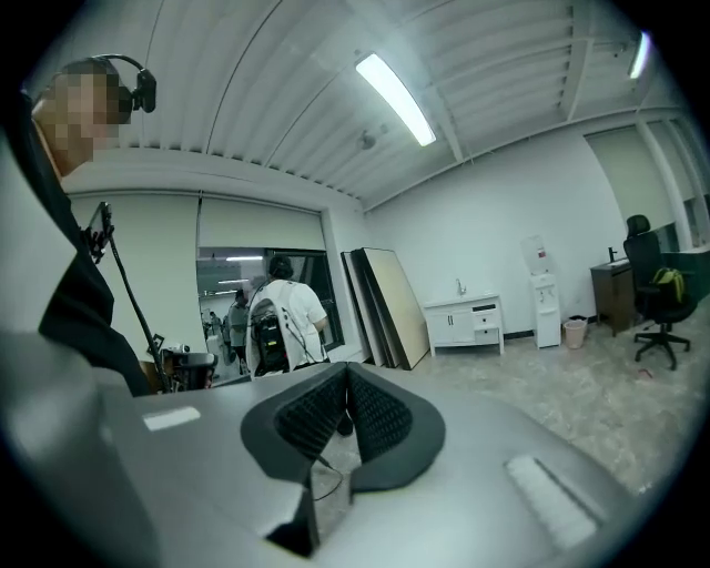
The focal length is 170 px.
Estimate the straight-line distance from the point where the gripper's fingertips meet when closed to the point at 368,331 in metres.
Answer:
2.417

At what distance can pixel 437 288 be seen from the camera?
2.615 m

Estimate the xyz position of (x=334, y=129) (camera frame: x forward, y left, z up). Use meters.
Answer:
(1.505, 0.176, 1.709)

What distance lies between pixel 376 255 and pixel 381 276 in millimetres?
378

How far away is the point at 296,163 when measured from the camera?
1.921 meters

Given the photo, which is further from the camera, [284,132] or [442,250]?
[442,250]

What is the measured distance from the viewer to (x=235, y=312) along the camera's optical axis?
1646 mm

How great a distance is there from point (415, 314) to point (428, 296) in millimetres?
404

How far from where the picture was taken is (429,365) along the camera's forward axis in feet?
6.635

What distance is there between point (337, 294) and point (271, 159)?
6.978 feet

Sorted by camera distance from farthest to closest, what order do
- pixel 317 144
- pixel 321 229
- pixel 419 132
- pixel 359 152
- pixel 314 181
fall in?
pixel 321 229
pixel 314 181
pixel 359 152
pixel 317 144
pixel 419 132

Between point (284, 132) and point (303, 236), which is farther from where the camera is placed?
point (303, 236)

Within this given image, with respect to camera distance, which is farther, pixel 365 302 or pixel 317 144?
pixel 365 302

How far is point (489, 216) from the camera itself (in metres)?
1.977

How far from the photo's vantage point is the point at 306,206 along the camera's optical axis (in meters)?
2.520

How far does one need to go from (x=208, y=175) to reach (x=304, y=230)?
4.908 ft

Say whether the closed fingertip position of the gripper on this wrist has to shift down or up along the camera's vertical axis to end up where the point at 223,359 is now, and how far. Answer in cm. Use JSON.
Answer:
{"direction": "down", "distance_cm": 79.8}

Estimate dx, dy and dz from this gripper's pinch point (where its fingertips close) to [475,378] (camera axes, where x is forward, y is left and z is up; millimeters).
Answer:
(1308, -1359, -1006)

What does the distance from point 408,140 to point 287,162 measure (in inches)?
64.28

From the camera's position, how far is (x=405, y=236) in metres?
2.932

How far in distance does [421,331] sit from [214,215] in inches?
129.85

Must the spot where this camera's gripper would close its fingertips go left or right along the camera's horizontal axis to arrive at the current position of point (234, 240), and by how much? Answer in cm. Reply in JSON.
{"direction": "left", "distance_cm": 135.4}

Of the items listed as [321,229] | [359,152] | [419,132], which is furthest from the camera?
[321,229]

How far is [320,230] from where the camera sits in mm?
2727

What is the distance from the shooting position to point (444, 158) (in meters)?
2.107

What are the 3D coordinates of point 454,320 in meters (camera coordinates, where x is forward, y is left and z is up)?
(2.046, -1.419, -0.534)

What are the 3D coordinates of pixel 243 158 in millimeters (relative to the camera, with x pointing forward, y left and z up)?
(1547, 1281, 1479)
